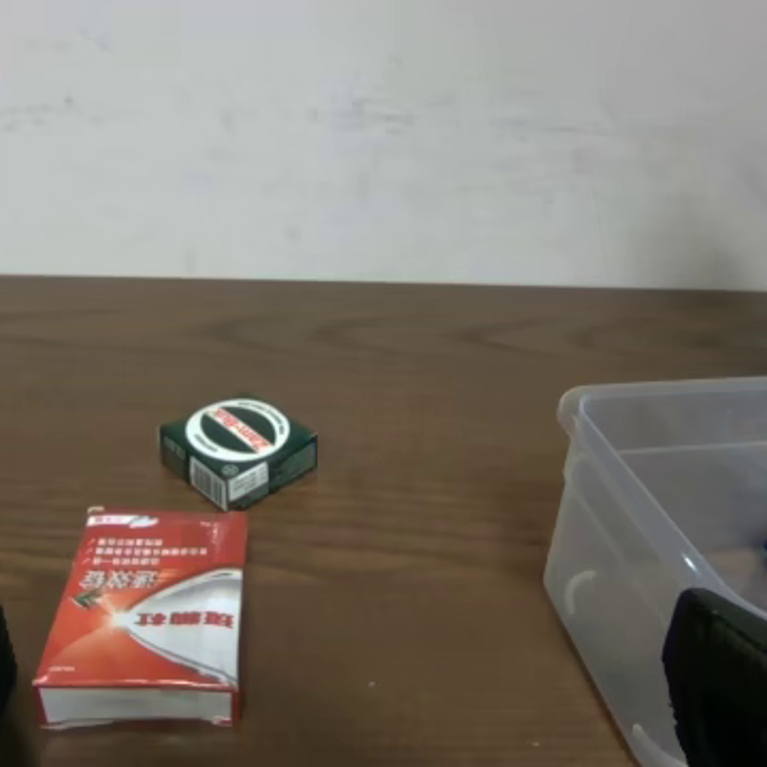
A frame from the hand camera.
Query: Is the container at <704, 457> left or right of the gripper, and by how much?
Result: 17.4 centimetres to the right, roughly.
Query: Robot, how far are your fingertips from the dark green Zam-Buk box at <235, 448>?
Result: roughly 27.2 centimetres
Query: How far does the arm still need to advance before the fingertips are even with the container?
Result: Around 19.8 centimetres forward.
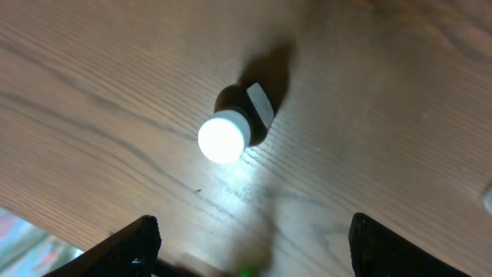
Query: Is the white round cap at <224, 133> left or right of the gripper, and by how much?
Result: 1.3 centimetres to the left, roughly.
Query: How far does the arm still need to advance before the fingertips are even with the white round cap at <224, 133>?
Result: Around 5.9 centimetres forward.
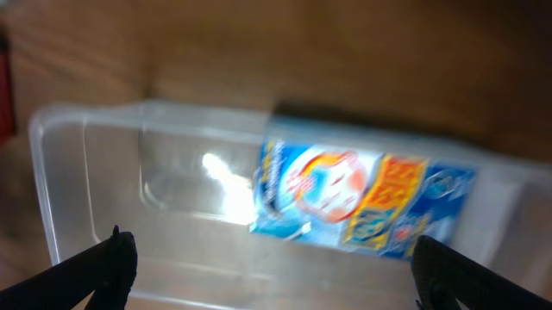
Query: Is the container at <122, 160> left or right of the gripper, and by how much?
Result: 15.1 centimetres to the left, roughly.
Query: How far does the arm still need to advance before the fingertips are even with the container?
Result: Around 17.6 centimetres forward.
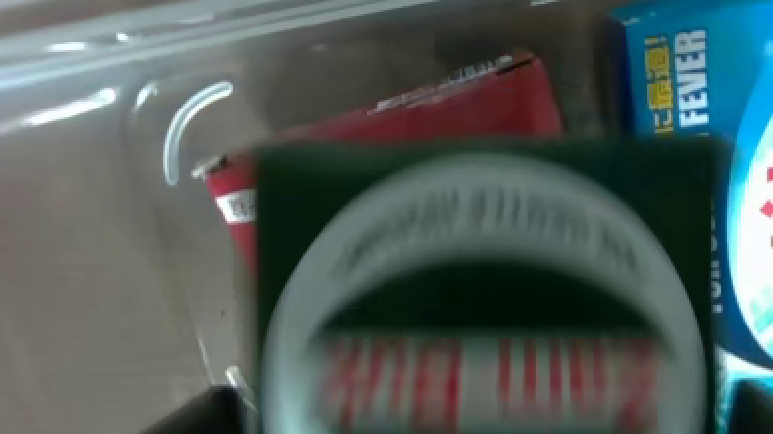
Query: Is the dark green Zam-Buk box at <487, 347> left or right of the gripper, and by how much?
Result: 0.3 centimetres to the right, roughly.
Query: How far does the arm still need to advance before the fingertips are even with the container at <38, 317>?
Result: Around 7.3 centimetres forward.
